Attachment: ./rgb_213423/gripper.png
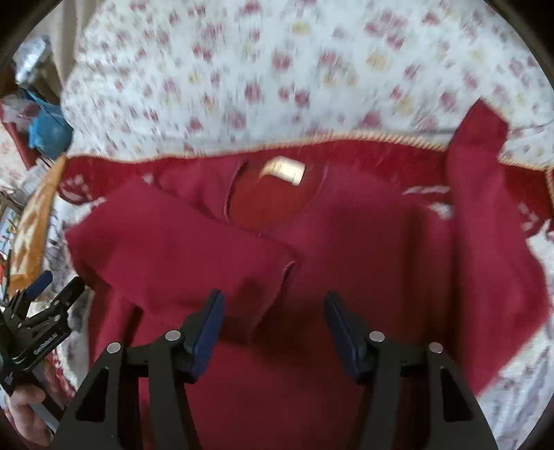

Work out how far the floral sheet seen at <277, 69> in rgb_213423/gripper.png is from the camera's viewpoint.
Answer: 207 millimetres or so.
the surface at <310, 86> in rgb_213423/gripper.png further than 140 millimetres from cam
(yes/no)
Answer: yes
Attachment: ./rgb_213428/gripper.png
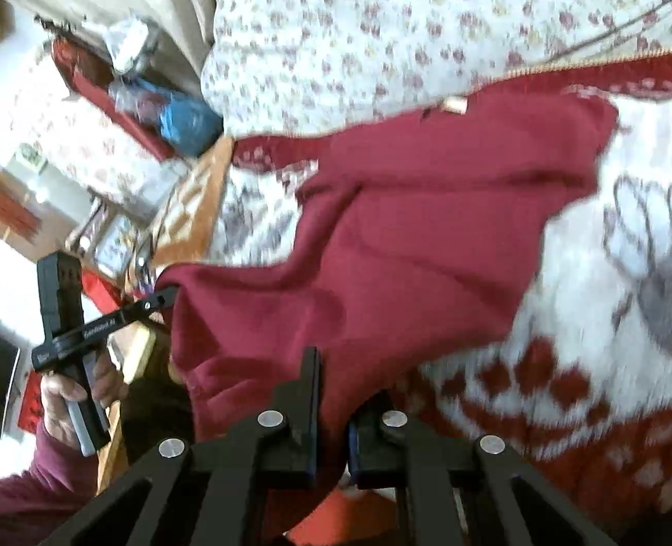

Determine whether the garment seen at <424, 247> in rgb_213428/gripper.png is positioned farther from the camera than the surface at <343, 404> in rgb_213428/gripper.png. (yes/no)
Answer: yes
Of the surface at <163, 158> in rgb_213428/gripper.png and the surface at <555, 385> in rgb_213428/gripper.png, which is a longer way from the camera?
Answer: I think the surface at <163, 158> in rgb_213428/gripper.png.
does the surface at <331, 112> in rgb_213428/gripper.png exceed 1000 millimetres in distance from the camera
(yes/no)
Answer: no
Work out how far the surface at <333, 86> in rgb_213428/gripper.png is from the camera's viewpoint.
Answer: About 577 millimetres.
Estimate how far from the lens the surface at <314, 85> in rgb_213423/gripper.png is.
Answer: That's 208 millimetres.
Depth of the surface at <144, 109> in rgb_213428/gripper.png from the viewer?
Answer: 906 millimetres.
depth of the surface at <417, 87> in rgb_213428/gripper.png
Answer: Estimated at 473 millimetres.
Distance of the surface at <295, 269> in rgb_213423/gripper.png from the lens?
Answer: 141 millimetres or so.
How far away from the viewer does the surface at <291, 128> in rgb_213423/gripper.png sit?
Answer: Its depth is about 257 millimetres.
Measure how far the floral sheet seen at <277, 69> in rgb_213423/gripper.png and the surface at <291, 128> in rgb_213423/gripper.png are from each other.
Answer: It's about 85 millimetres.
